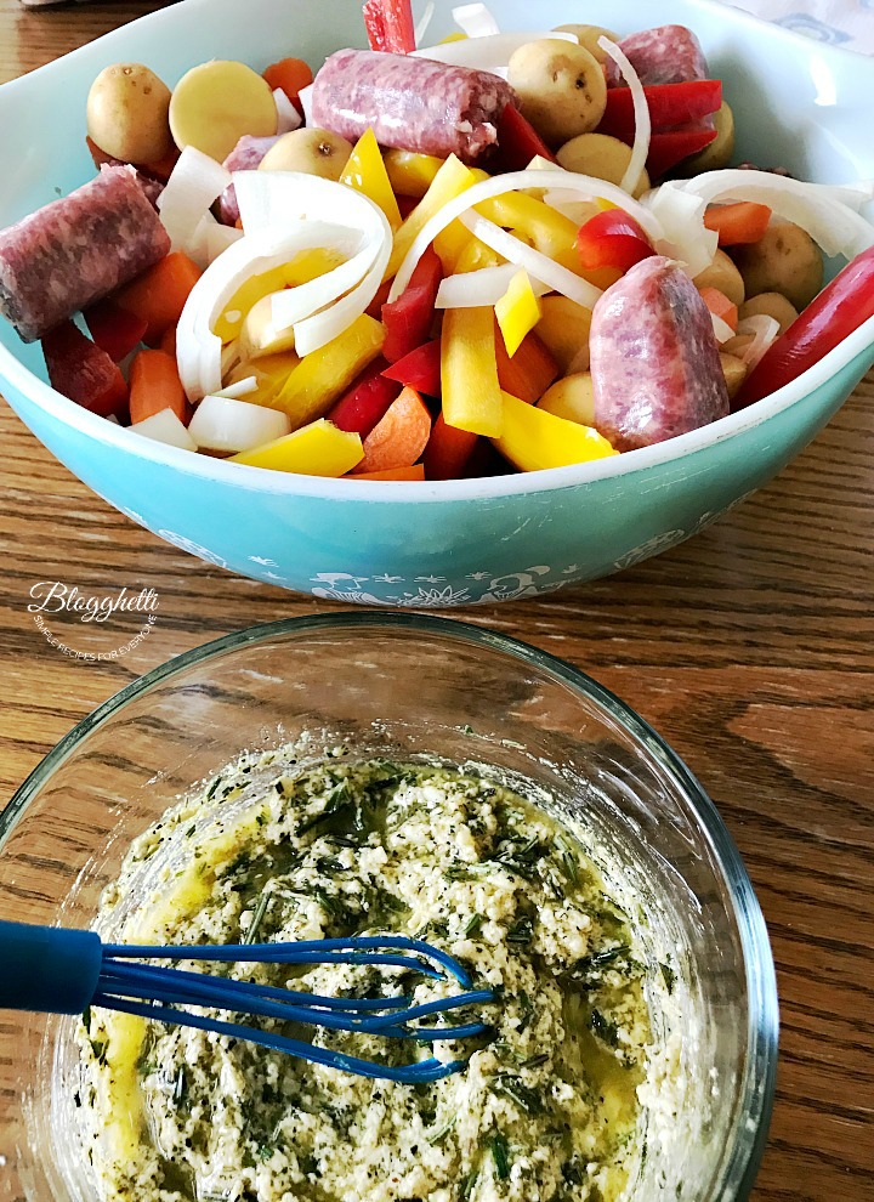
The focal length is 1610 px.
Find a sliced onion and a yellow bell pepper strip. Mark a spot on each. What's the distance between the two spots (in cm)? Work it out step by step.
Sliced onion: pixel (518, 185), depth: about 48.1 cm
Yellow bell pepper strip: pixel (544, 232), depth: about 48.4 cm
Offset in the image plane: about 1.5 cm
Depth offset = 48.4 - 48.1 = 0.3 cm
Total distance = sqrt(offset in the image plane^2 + depth offset^2) = sqrt(1.5^2 + 0.3^2) = 1.5 cm
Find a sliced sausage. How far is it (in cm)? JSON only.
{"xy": [409, 103], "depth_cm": 49.0}
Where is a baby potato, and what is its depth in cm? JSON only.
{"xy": [558, 88], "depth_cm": 51.2}
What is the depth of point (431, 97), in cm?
48.6
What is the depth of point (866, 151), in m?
0.54
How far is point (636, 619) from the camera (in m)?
0.50
